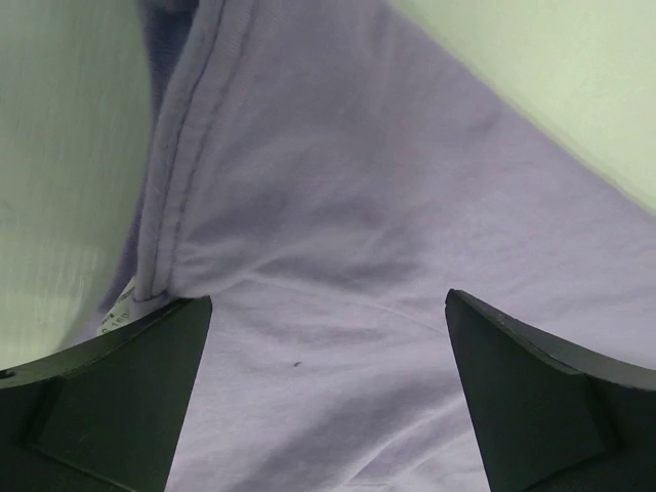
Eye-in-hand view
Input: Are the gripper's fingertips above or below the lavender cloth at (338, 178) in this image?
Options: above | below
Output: below
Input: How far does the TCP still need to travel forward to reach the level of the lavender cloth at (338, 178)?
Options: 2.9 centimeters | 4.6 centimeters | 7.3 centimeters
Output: 2.9 centimeters
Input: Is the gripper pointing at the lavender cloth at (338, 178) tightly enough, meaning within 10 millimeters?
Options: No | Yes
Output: No
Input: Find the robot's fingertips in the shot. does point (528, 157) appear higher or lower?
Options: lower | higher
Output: higher
